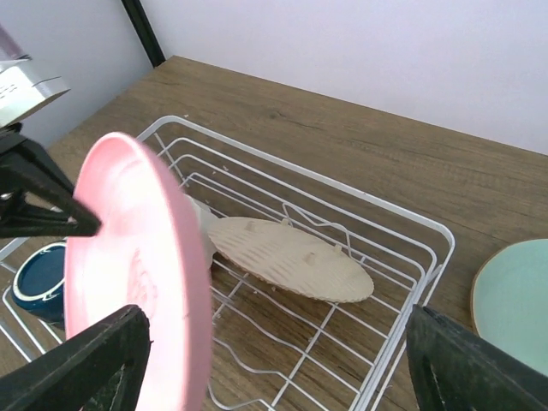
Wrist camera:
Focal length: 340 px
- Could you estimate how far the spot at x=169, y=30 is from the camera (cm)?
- About 76.9 centimetres.
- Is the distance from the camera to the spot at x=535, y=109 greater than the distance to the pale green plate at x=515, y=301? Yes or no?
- Yes.
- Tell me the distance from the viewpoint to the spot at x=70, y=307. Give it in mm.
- About 269 millimetres.
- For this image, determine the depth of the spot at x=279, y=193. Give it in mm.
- About 507 millimetres.
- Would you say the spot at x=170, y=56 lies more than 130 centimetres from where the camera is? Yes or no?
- No.
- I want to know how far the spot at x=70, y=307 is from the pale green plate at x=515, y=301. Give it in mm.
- About 433 millimetres.
